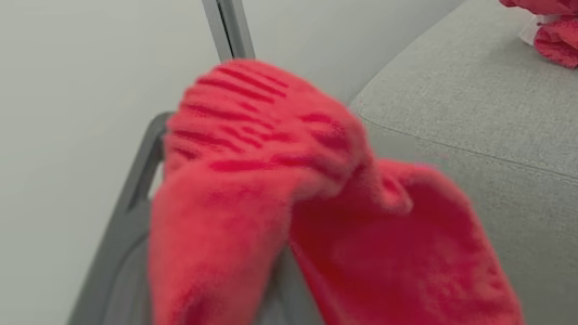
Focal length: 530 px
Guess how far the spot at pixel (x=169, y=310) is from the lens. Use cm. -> Close to 6.5 centimetres.
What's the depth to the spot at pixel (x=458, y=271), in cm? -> Estimated at 11.8 centimetres.
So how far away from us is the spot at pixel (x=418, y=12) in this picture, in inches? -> Roughly 45.7 inches from the viewpoint.
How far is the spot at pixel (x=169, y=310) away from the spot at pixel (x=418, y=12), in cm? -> Roughly 118.6 centimetres.
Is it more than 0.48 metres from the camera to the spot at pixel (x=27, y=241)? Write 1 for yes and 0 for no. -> 1
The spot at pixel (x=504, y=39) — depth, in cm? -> Somewhere near 58.4 centimetres.
